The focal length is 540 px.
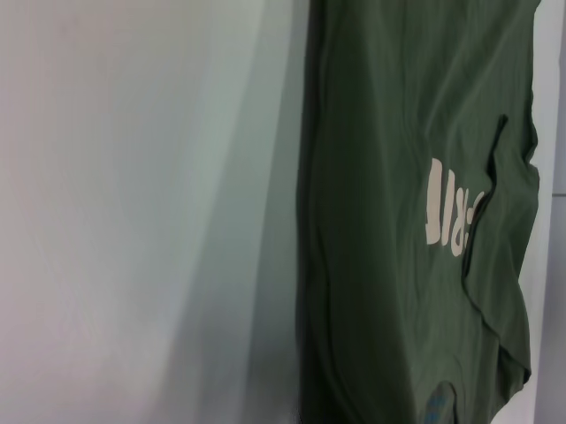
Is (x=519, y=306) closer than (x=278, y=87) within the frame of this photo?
No

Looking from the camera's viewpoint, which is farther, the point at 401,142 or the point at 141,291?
the point at 401,142

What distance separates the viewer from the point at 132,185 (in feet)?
0.454

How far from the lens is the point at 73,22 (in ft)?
0.400

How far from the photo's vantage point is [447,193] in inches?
14.00

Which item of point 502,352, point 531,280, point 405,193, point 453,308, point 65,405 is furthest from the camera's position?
point 531,280

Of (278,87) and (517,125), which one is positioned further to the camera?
(517,125)

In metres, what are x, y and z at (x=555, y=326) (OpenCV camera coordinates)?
(0.418, 0.167, 0.817)

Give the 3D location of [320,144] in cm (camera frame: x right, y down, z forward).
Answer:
(1.7, -2.7, 20.6)

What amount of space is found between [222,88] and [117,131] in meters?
0.044

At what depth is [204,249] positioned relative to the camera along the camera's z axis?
0.164 metres

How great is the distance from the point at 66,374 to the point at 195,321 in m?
0.044

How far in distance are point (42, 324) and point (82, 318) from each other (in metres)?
0.010

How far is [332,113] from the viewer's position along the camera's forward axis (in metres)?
0.207

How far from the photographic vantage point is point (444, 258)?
1.191 feet

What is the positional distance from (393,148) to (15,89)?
184 millimetres

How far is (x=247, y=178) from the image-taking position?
0.589 feet

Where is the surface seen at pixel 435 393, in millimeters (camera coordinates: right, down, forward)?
(101, 114, 348)

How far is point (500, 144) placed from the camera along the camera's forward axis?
465 mm

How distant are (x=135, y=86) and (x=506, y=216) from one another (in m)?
0.407

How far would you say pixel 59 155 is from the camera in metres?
0.121

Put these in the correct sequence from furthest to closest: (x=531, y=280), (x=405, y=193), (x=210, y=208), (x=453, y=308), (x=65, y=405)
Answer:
(x=531, y=280)
(x=453, y=308)
(x=405, y=193)
(x=210, y=208)
(x=65, y=405)

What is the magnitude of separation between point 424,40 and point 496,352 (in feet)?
0.984
